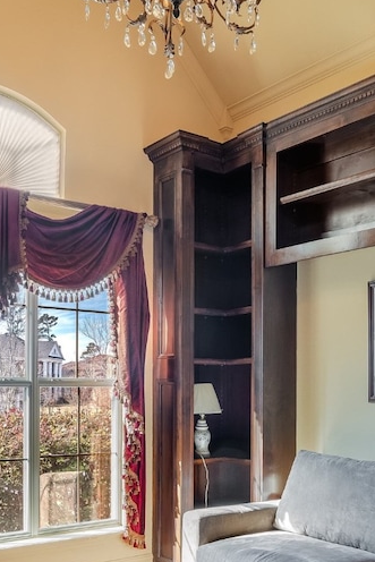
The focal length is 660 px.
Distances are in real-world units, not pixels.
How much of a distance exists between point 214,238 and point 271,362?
1.17 m

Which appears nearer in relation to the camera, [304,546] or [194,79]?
[304,546]

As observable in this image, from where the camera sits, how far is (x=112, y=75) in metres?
4.78

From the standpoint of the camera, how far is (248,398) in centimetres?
482

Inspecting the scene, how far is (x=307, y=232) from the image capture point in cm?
446

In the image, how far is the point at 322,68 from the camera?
179 inches

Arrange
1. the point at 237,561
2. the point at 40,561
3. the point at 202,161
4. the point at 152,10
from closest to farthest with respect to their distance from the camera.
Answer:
1. the point at 152,10
2. the point at 237,561
3. the point at 40,561
4. the point at 202,161

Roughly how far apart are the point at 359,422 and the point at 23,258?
2.29 m

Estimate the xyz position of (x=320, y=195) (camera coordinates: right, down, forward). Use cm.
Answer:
(85, -54, 441)

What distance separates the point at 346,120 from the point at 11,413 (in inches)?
105

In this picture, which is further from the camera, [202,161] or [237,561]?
[202,161]

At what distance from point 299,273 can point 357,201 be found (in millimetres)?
626

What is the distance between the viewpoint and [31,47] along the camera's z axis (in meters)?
4.42

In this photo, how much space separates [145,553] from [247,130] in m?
2.98

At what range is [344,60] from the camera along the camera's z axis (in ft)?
14.5

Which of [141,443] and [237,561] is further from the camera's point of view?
[141,443]

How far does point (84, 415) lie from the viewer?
4398 mm

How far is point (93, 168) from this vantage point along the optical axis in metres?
4.61

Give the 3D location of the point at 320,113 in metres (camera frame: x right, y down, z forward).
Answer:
(0.78, -0.97, 4.11)

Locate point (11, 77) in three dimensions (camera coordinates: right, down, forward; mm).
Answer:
(-1099, -1252, 4313)

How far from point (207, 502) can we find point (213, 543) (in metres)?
0.84

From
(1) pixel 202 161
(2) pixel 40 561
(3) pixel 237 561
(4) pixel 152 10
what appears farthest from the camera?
(1) pixel 202 161

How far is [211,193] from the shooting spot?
16.7 ft
